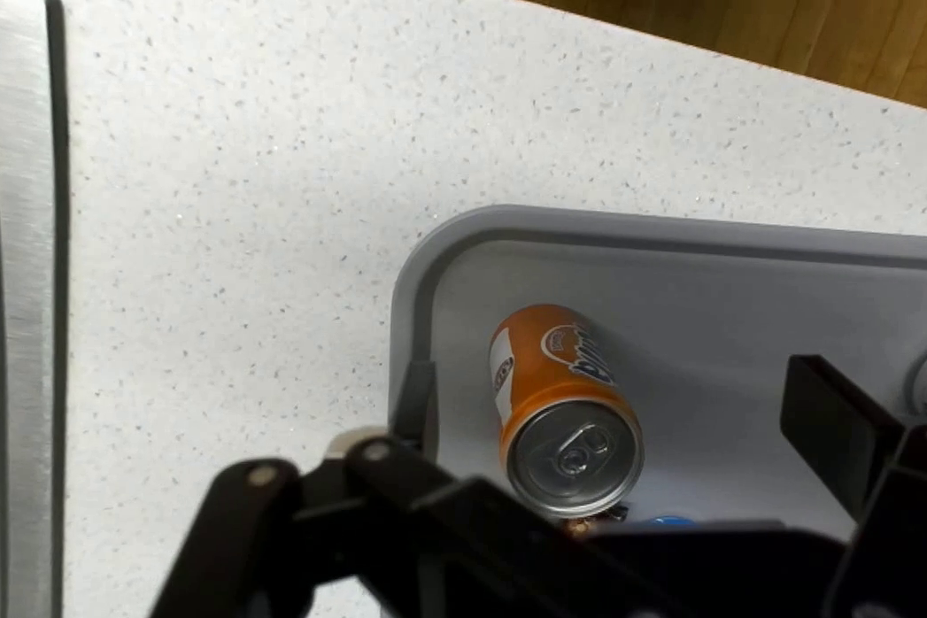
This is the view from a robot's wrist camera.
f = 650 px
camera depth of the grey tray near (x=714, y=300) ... 34.3 centimeters
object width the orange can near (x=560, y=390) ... 5.0 centimeters
